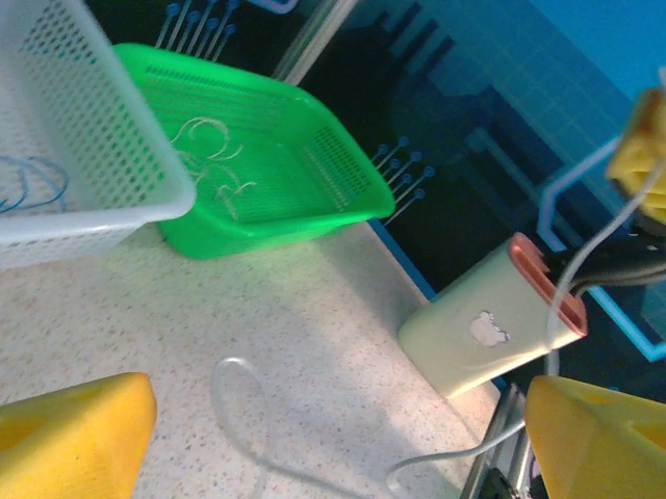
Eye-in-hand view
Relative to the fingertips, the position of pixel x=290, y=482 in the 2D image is lower.
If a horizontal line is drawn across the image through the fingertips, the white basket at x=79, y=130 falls above it.
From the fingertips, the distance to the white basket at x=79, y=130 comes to 0.41 m.
